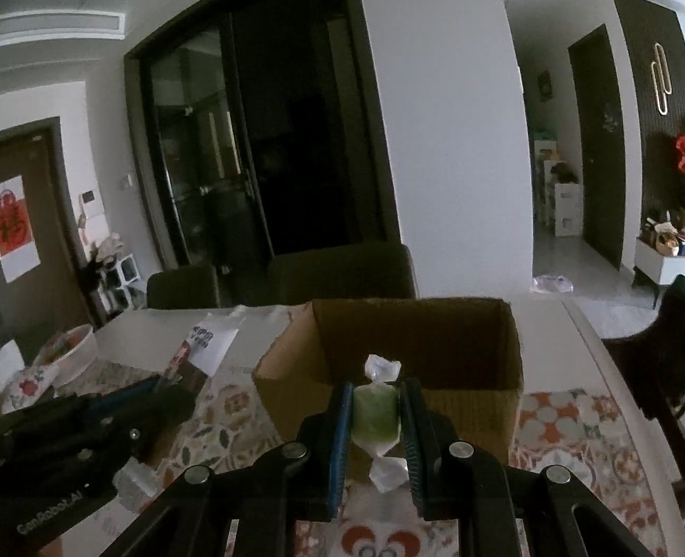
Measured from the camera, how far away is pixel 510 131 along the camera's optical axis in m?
1.089

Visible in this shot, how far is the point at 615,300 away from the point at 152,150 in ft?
10.514

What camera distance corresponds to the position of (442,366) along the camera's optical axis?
14.20 inches

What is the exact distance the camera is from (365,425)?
0.107 m

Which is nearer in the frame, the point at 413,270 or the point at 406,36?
the point at 413,270

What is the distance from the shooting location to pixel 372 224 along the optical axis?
153.1 cm

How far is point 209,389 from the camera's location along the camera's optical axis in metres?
0.518

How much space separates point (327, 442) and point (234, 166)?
179.0 cm

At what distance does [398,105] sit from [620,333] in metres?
1.688

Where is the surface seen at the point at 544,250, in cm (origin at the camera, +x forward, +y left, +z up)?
(263.4, -189.7, 29.9)

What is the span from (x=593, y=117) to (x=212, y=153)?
10.192 feet

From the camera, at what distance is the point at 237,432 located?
0.408 m

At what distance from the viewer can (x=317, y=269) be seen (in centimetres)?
77.7

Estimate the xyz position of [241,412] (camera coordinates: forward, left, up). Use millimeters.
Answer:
(447, 158, -199)

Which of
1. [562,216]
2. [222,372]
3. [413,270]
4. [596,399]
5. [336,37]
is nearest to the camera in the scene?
[596,399]

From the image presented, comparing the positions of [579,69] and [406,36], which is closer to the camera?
[406,36]

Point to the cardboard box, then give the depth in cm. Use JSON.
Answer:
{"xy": [413, 360], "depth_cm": 37.2}

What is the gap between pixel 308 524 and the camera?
25.9cm
